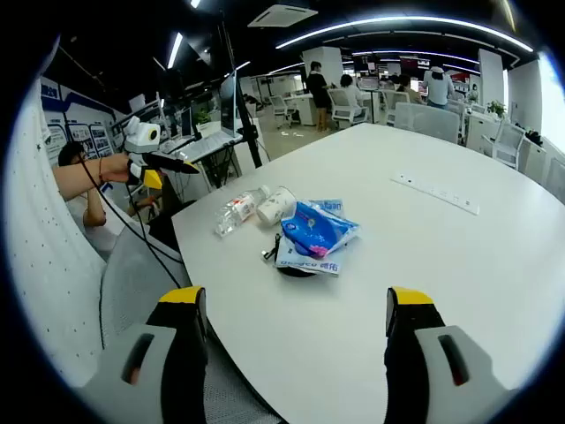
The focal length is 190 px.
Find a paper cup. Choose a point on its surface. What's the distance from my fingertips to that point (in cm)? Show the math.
Where the fingertips would meet: at (308, 281), depth ≈ 12.8 cm
Paper cup: at (281, 202), depth ≈ 40.5 cm
Ahead = object depth − fingertip depth = 40.5 − 12.8 = 27.7 cm
Right of the fingertips ≈ -3.6 cm
Down from the fingertips ≈ -6.2 cm
Distance = √(ahead² + right² + down²) = √(27.7² + (-3.6)² + (-6.2)²) = 28.6 cm
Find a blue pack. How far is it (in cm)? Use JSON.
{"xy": [316, 231], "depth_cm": 34.2}
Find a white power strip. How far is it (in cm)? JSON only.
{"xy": [410, 181], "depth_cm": 46.9}
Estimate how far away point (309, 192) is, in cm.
51.6
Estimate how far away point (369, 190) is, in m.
0.472
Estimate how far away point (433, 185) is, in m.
0.436
